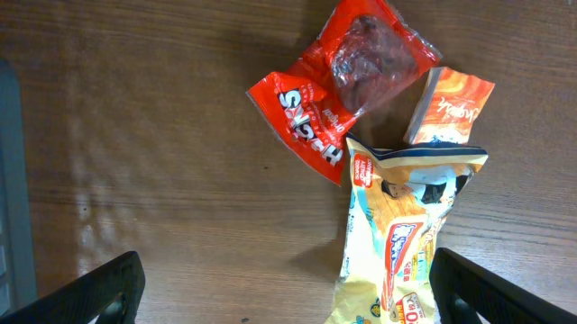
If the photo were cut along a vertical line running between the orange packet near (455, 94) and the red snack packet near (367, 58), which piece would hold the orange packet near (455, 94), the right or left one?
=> Right.
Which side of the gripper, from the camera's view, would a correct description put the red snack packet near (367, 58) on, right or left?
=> Right.
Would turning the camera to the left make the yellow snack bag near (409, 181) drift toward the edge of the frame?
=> Yes.
